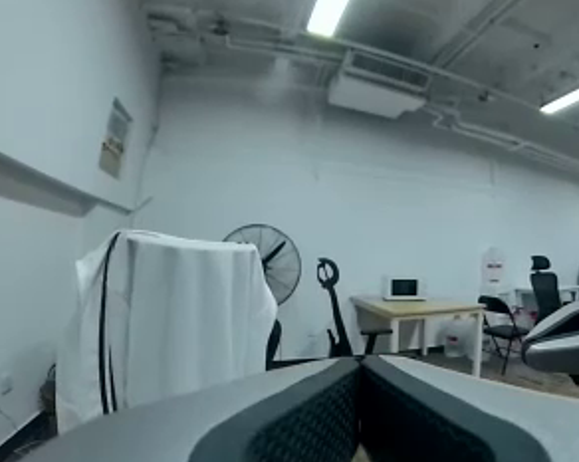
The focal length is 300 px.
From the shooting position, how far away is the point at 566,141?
3497 millimetres

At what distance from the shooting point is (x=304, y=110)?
3.213 meters

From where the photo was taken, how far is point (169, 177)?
9.771ft

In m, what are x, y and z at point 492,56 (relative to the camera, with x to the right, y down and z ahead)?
(2.406, -2.160, 2.751)

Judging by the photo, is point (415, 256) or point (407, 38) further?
point (415, 256)

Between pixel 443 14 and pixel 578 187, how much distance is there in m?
4.363

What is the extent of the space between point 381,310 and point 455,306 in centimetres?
70.1

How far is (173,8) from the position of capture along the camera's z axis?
2089mm

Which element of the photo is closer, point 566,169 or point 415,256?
point 415,256

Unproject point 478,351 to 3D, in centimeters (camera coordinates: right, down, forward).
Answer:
(169.3, 117.8, 234.3)

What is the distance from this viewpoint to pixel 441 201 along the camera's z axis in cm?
338.2

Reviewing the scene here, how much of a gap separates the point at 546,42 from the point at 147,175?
4.646 m

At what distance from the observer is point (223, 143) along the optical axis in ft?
10.102

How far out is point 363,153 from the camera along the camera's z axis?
3.281 meters

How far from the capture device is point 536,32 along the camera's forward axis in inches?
85.34

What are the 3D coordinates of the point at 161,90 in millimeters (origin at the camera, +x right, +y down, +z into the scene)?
(-1417, -1459, 3016)

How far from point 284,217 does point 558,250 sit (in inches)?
172.72

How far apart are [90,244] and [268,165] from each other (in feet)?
5.847

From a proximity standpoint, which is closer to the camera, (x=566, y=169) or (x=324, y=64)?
(x=324, y=64)

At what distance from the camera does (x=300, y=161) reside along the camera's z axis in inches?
124.98

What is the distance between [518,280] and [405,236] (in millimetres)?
2006
